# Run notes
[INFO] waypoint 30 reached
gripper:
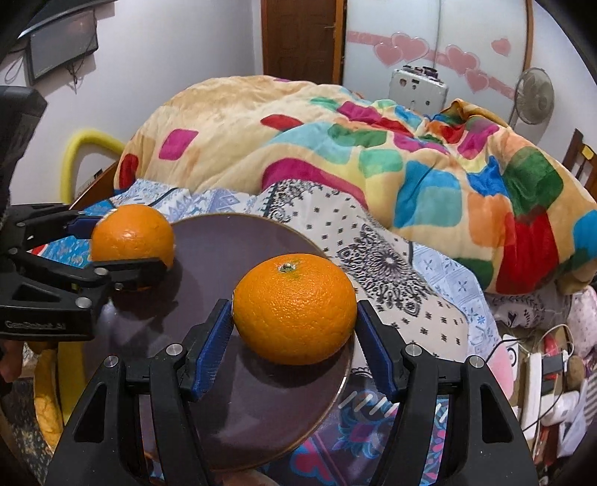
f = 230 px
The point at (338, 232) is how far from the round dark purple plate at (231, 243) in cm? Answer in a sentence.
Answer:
The actual distance between the round dark purple plate at (231, 243) and the point at (338, 232) is close to 11.5 centimetres.
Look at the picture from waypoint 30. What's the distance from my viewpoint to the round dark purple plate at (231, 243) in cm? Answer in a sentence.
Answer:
Relative to the camera, the round dark purple plate at (231, 243) sits at a depth of 18.3 centimetres.
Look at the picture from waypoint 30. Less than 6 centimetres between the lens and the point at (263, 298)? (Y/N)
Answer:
N
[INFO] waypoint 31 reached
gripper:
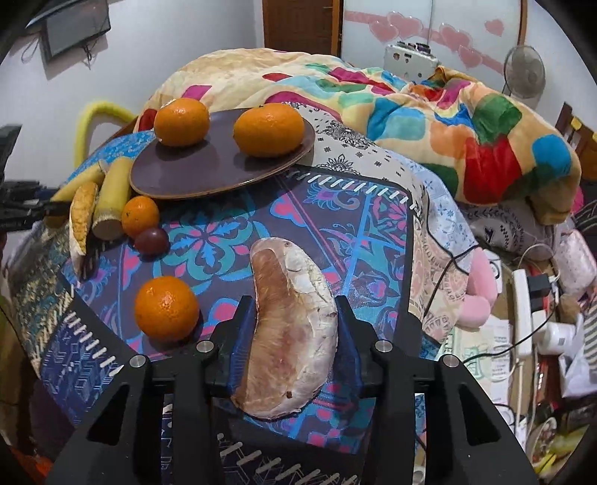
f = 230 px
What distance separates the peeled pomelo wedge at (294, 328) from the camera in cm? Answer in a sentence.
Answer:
The camera sees the peeled pomelo wedge at (294, 328) at a depth of 9.8 centimetres.
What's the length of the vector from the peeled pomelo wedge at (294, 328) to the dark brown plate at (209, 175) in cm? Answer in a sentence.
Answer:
Going straight from the peeled pomelo wedge at (294, 328) to the dark brown plate at (209, 175) covers 15.8 centimetres.
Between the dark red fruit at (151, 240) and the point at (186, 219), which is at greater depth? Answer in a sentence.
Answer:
Given the dark red fruit at (151, 240) and the point at (186, 219), the farther one from the lens is the point at (186, 219).
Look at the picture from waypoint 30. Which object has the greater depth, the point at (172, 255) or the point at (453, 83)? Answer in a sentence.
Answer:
Seen from the camera, of the point at (172, 255) and the point at (453, 83) the further one is the point at (453, 83).
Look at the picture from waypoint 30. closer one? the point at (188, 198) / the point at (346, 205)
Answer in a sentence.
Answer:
Depth-wise, of the point at (188, 198) and the point at (346, 205), the nearer is the point at (346, 205).
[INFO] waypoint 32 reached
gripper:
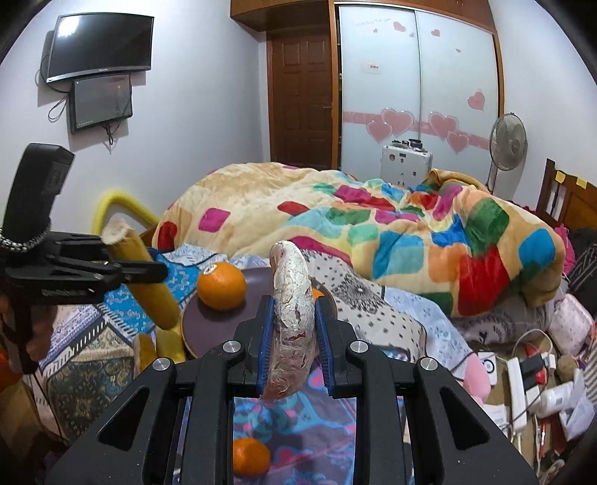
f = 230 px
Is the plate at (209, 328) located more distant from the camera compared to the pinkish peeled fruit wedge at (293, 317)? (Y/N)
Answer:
Y
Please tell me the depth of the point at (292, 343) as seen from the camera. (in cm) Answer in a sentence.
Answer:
The z-distance from the camera to the point at (292, 343) is 10.0 centimetres.
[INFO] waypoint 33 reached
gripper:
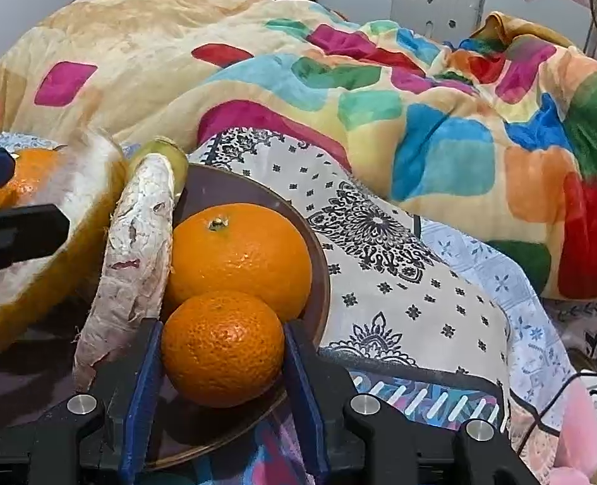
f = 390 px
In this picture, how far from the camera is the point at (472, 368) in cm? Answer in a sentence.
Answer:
The range from the camera to the point at (472, 368) is 16.4 centimetres.
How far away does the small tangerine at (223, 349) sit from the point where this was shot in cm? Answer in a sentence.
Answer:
In camera coordinates, the small tangerine at (223, 349) has a depth of 9.8 centimetres.
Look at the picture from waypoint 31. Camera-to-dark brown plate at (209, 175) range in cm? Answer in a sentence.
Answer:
The range from the camera to the dark brown plate at (209, 175) is 19.3 centimetres.
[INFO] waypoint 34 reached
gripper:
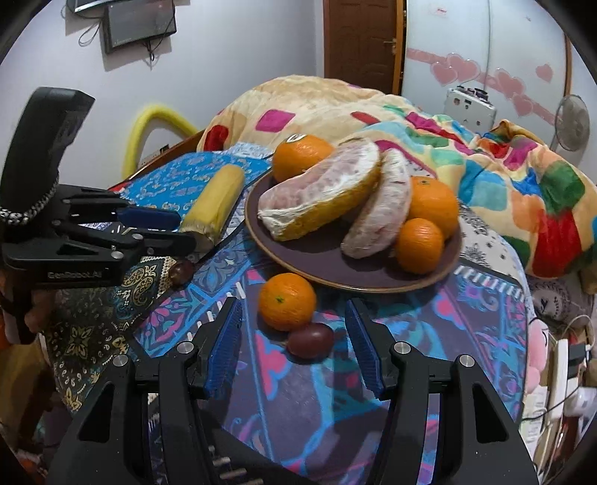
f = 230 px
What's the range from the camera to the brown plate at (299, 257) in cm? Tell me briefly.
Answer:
The brown plate at (299, 257) sits 15.9 centimetres from the camera.
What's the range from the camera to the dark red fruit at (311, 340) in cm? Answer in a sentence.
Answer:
Seen from the camera, the dark red fruit at (311, 340) lies at a depth of 11.4 centimetres.
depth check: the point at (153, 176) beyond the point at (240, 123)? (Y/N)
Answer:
N
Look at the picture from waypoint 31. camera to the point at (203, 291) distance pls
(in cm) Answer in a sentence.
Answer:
The distance between the lens and the point at (203, 291) is 13.2 centimetres.
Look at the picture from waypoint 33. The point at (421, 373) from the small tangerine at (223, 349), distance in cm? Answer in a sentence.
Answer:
The direct distance between the point at (421, 373) and the small tangerine at (223, 349) works out to 10.5 centimetres.
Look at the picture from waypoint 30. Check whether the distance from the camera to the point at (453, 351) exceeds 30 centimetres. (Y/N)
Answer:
N
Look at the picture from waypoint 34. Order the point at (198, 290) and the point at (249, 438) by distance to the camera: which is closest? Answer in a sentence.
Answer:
When the point at (198, 290) and the point at (249, 438) are compared by distance to the camera, the closer is the point at (249, 438).
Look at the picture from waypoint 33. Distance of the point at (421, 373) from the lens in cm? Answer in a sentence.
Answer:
From the lens, the point at (421, 373) is about 16.3 centimetres away.
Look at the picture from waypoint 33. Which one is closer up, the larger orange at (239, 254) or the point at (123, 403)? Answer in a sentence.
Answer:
Of the two, the larger orange at (239, 254) and the point at (123, 403), the one nearest the camera is the point at (123, 403).
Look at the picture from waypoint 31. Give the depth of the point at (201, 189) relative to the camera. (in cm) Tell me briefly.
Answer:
The point at (201, 189) sits 17.5 centimetres from the camera.
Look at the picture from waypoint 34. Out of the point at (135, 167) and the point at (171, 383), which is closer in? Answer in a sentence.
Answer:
Comparing the point at (135, 167) with the point at (171, 383), the nearer to the camera is the point at (171, 383).
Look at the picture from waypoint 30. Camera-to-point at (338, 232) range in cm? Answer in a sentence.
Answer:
The camera is separated from the point at (338, 232) by 24.2 centimetres.
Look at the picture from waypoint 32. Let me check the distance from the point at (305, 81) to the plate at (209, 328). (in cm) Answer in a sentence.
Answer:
Going straight from the point at (305, 81) to the plate at (209, 328) covers 267.3 centimetres.
